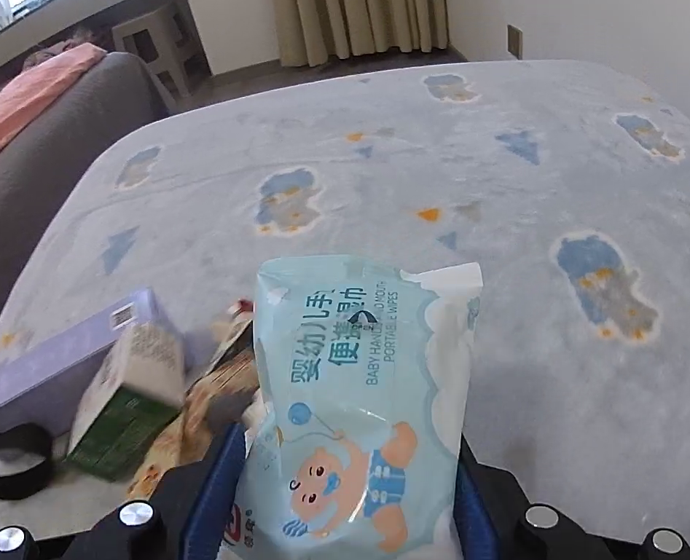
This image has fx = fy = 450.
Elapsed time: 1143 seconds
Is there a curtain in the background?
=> Yes, there is
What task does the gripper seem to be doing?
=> Picking up or moving a pack of wipes
What is the distance between the camera and the point at <401, 21> in cm? Digits only.
=> 161.4
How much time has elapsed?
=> 1143 seconds
Less than 50 centimetres from the camera: is that where the blanket seen at <631, 194> is?
=> yes
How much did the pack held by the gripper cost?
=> Can't tell from the photo
